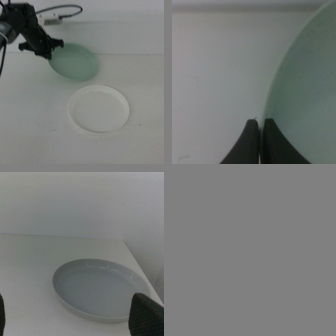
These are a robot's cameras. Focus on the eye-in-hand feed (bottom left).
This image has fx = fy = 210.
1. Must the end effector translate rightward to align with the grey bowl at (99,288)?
Yep.
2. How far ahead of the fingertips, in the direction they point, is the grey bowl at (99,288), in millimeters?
About 264 millimeters.
